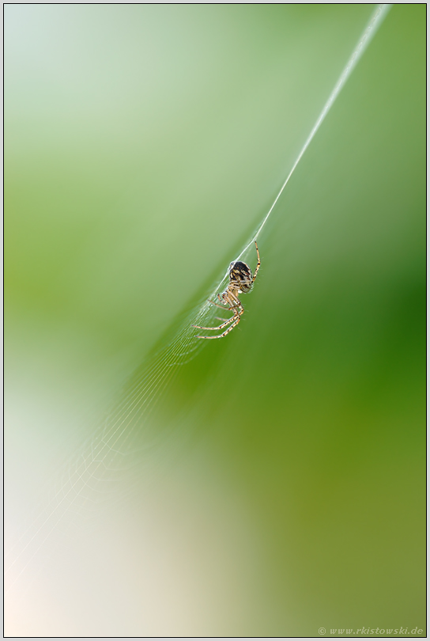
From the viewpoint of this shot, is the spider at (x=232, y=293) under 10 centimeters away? Yes.
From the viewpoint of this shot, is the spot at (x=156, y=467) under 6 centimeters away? Yes.
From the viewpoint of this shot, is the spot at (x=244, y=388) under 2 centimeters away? No.
